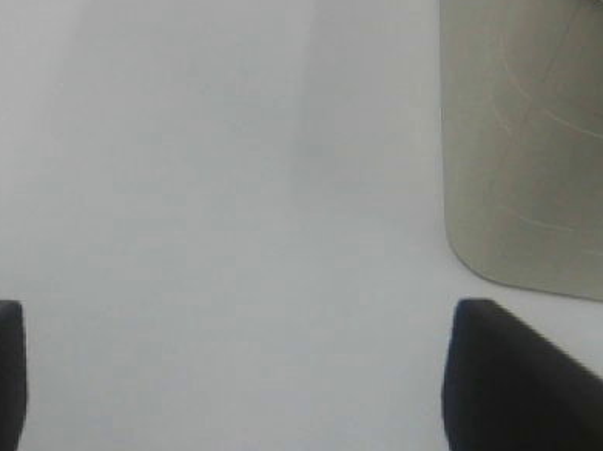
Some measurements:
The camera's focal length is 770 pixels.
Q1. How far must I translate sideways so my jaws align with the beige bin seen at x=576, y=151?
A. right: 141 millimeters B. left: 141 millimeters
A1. A. right: 141 millimeters

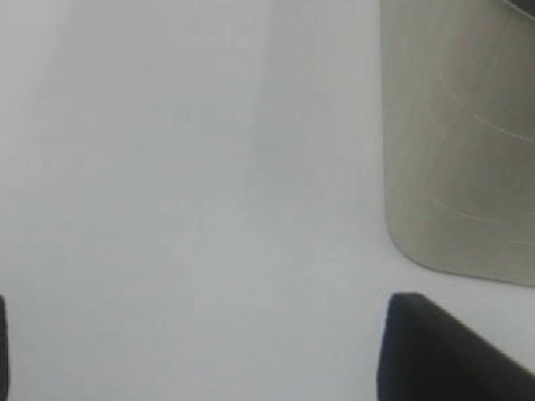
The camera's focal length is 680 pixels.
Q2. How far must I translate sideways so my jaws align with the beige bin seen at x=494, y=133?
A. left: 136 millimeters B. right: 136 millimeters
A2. B. right: 136 millimeters

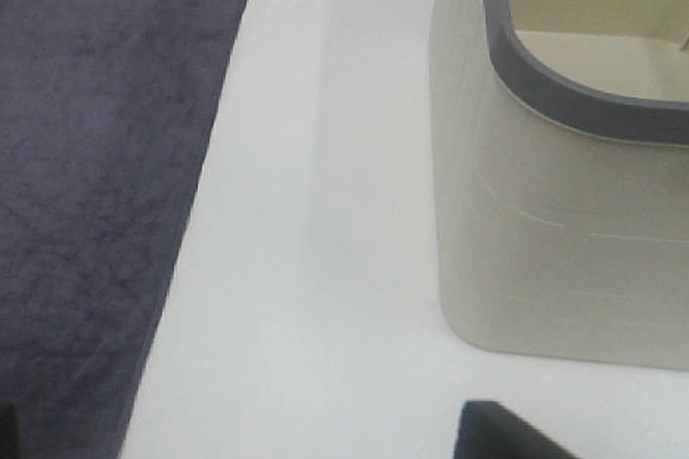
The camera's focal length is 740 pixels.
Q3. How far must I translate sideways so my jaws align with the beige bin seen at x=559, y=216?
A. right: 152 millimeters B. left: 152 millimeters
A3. A. right: 152 millimeters

